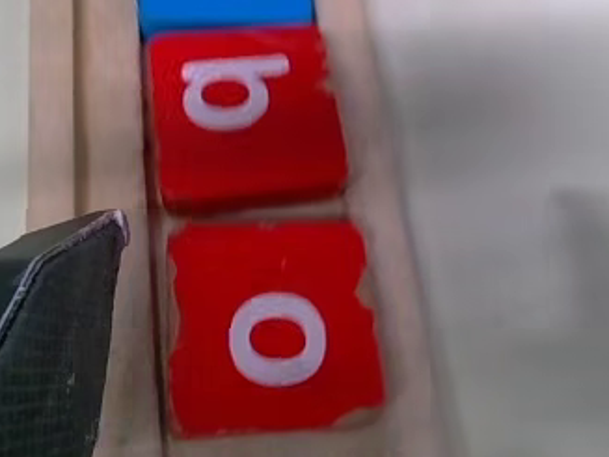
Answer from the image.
1. Tell me the distance from the viewpoint to the red block @ x=276, y=346. Answer in m.
0.104
2. open gripper how much for the red block @ x=276, y=346 (m)?
0.028
